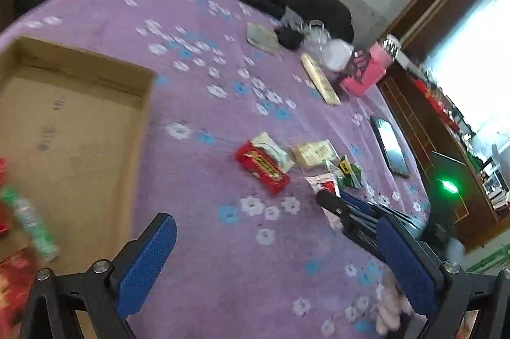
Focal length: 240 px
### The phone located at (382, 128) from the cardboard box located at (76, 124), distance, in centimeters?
56.5 cm.

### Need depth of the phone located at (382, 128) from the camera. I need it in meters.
0.529 m.

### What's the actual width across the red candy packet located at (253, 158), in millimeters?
27 mm.

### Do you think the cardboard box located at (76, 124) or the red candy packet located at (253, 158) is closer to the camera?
The cardboard box.

